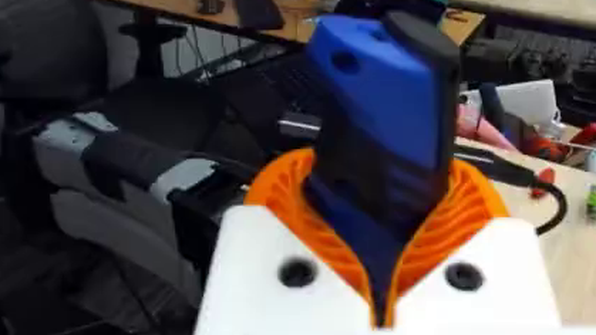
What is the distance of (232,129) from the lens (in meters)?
2.26

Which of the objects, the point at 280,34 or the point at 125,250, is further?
the point at 280,34

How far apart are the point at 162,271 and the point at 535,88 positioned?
2.817 feet

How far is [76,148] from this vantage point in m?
0.48

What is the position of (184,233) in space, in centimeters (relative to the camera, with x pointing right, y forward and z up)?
(-8.8, 42.8, -5.1)

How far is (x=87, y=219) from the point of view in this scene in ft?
1.74

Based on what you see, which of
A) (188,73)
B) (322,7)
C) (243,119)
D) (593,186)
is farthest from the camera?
(188,73)

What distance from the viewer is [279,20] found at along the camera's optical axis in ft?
5.54

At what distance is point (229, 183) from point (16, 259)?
5.970ft

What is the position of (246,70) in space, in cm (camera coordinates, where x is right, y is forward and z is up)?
(-10.8, 112.8, 21.0)

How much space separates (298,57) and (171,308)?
978 mm

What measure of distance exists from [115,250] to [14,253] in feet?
5.56

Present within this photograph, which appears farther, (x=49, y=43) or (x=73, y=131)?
(x=49, y=43)

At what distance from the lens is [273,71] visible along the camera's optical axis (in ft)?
3.68

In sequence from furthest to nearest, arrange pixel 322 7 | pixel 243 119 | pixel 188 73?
pixel 188 73 > pixel 322 7 > pixel 243 119

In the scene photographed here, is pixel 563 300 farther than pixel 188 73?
No

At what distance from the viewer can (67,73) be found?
1.80 meters

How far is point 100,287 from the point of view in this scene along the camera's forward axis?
6.063 feet

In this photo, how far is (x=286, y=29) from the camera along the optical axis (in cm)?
163.2

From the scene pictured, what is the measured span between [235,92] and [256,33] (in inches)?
25.12

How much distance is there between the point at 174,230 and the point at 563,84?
2621 mm

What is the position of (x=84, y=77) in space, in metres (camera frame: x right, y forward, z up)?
(-0.717, 1.855, 0.311)

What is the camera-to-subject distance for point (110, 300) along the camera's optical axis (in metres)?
1.80
